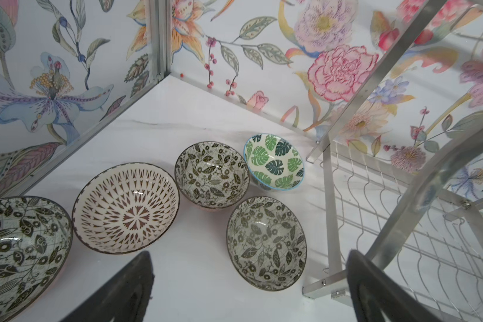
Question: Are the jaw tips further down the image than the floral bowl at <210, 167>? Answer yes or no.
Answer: Yes.

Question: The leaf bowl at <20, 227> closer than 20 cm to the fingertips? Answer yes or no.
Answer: No.

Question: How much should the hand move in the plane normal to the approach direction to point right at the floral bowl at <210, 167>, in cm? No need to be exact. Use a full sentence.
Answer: Aligning the claw with the floral bowl at <210, 167> in the tool frame takes 7 cm left and 10 cm down.

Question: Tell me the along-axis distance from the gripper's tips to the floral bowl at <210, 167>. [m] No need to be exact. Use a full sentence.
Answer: The along-axis distance from the fingertips to the floral bowl at <210, 167> works out to 0.25 m.

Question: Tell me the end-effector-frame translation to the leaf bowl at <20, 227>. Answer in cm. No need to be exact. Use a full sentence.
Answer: The TCP reaches the leaf bowl at <20, 227> after a tool-frame translation of 27 cm left, 9 cm down and 10 cm forward.

